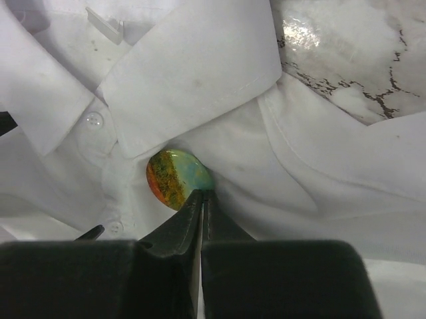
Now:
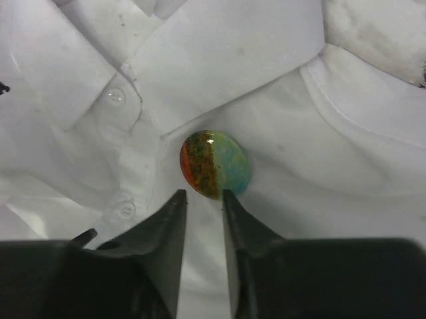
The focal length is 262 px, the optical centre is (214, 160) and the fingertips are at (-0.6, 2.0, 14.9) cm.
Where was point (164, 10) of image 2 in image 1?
[131, 38]
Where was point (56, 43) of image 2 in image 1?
[33, 71]
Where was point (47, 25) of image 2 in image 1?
[23, 54]
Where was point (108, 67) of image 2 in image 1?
[85, 91]
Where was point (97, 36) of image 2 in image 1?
[72, 62]
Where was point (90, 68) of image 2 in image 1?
[68, 93]
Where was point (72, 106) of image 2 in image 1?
[53, 130]
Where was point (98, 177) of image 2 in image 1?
[83, 197]
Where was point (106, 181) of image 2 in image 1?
[92, 202]
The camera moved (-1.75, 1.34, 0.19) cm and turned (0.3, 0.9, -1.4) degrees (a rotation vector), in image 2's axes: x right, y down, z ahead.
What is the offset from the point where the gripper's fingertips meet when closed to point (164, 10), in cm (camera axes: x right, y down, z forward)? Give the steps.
In image 1: (131, 38)
Lens distortion: small
Corrected for the turn = (131, 38) rotated by (-0.3, -0.9, 1.4) degrees = (130, 37)
Disparity in x = 130 - 164 = -34 px
Pixels from centre = 130 - 214 = -84 px
Depth = (focal length * move right - pixels from centre * move ahead) / disparity = (262 * (-1.75) - (-84) * 0.19) / (-34) = (-458.5 - (-15.96)) / (-34) = -442.54 / (-34) = 13.0 cm
Right of the camera = (x - centre x) * depth / focal length = (164 - 214) * 13.0 / 262 = -2.5 cm
Down from the camera = (y - centre y) * depth / focal length = (10 - 160) * 13.0 / 262 = -7.4 cm
Offset = (right, down, depth) - fingertips = (-2.5, -7.4, 13.0) - (-0.6, 2.0, 14.9) = (-1.9, -9.4, -1.9) cm
Would the fingertips close on that exact spot? no
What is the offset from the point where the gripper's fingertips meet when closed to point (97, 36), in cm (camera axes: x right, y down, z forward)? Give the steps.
In image 1: (72, 62)
Lens distortion: small
Corrected for the turn = (72, 62) rotated by (-0.3, -0.9, 1.4) degrees = (69, 59)
Disparity in x = 69 - 97 = -28 px
Pixels from centre = 69 - 214 = -145 px
Depth = (focal length * move right - pixels from centre * move ahead) / disparity = (262 * (-1.75) - (-145) * 0.19) / (-28) = (-458.5 - (-27.55)) / (-28) = -430.95 / (-28) = 15.4 cm
Right of the camera ≈ -7.0 cm
Down from the camera ≈ -7.4 cm
Offset = (right, down, depth) - fingertips = (-7.0, -7.4, 15.4) - (-0.6, 2.0, 14.9) = (-6.4, -9.4, 0.5) cm
Would the fingertips close on that exact spot? no
